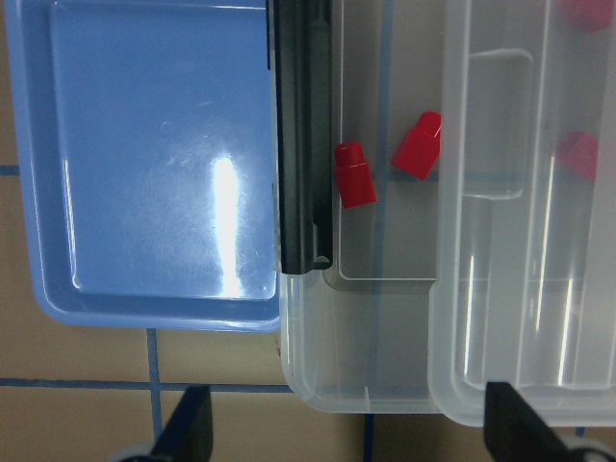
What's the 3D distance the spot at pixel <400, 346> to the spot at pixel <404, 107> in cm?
Best guess: 24.7 centimetres.
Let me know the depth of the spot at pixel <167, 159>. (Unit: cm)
That's 43.6 centimetres.
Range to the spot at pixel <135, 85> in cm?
42.1 centimetres.
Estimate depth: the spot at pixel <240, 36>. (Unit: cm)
About 41.0 centimetres from the camera.
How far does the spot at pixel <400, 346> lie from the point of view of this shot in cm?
It's about 47.9 centimetres away.
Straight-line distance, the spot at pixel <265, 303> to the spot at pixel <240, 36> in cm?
Around 26.1 centimetres, point to point.
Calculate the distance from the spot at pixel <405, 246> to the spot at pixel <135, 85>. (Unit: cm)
Roughly 30.6 centimetres in a straight line.
